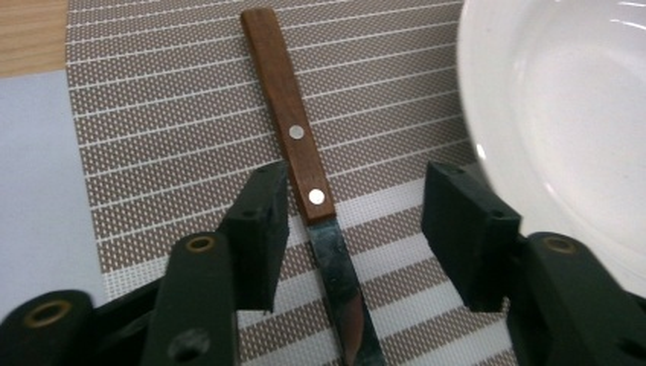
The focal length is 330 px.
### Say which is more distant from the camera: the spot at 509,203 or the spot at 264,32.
spot at 264,32

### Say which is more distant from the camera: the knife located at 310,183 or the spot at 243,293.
knife located at 310,183

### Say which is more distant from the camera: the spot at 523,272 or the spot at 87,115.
spot at 87,115

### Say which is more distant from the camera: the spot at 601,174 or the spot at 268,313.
spot at 601,174

